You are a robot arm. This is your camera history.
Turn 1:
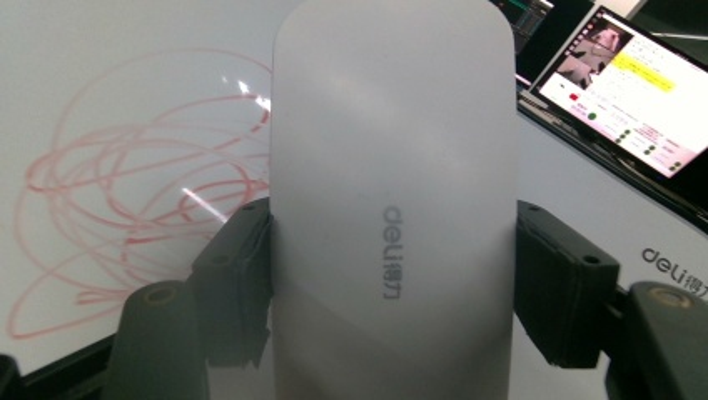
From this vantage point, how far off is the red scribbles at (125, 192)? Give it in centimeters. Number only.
15.2
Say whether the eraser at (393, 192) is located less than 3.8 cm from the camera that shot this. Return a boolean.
false
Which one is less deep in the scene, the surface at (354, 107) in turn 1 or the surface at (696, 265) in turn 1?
surface at (354, 107) in turn 1
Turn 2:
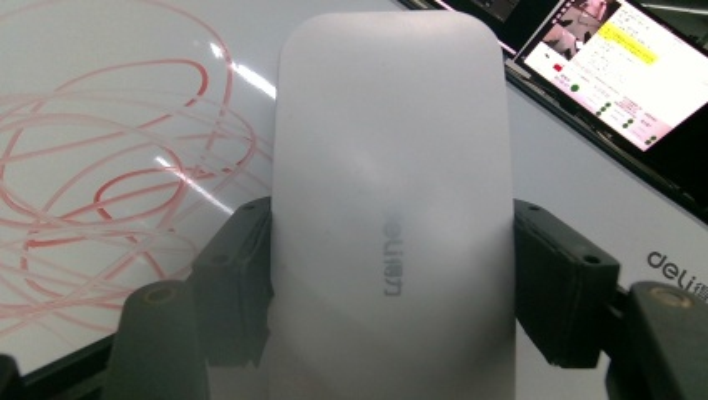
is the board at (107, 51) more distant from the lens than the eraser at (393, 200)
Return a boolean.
true
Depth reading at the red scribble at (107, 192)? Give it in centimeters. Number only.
12.1
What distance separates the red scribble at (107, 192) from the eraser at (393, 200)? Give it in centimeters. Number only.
9.8
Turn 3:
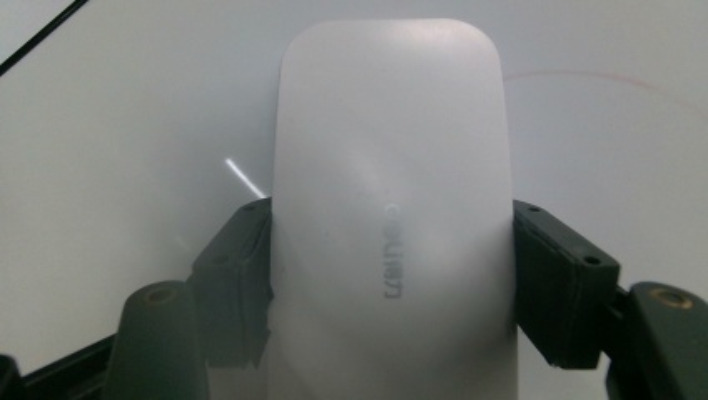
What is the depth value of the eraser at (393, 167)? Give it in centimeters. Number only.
8.9
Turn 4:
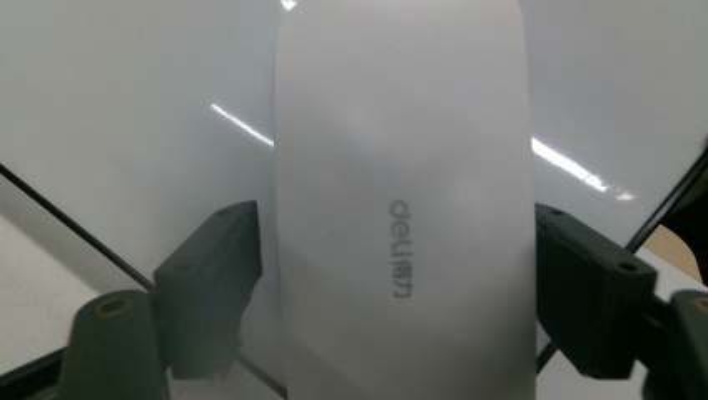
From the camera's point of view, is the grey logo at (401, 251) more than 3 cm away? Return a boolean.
true
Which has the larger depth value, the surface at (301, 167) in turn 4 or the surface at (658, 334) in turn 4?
surface at (301, 167) in turn 4
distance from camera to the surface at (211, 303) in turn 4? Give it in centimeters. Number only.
6.6
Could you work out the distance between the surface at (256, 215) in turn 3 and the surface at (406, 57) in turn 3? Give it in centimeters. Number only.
5.6
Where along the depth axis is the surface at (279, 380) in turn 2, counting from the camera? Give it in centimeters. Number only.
8.6
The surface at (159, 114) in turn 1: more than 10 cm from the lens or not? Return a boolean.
true
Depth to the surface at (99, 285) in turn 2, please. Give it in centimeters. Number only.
11.8
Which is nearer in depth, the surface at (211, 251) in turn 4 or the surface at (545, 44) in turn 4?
surface at (211, 251) in turn 4
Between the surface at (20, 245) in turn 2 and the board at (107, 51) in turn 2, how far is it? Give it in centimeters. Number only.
7.1
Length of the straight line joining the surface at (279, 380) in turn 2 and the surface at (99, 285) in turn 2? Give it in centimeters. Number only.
7.4
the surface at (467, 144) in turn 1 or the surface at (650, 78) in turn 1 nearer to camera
surface at (467, 144) in turn 1
